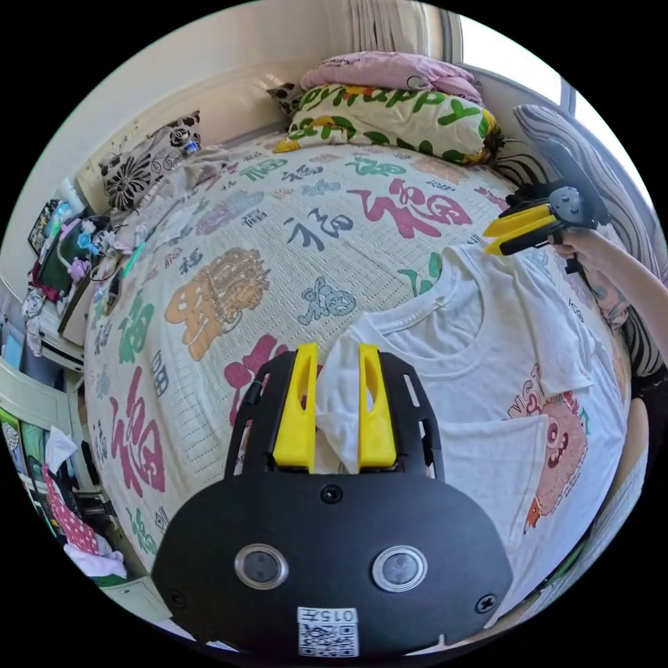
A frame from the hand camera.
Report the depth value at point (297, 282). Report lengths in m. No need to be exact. Somewhere near 0.26 m.
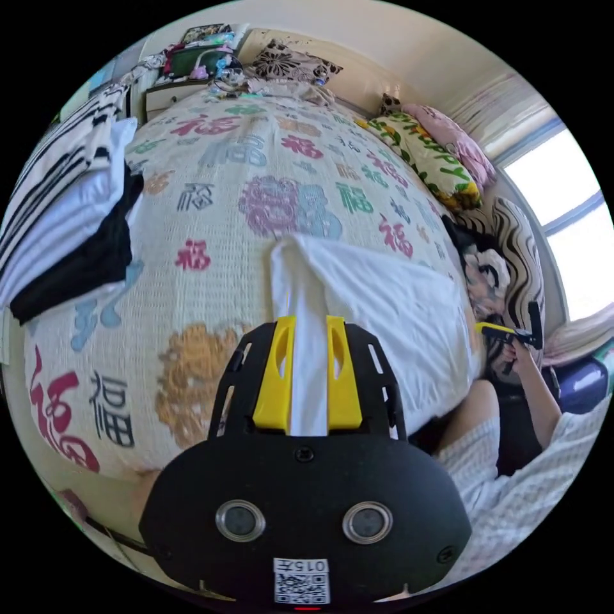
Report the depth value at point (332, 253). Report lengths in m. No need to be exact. Somewhere near 0.29 m.
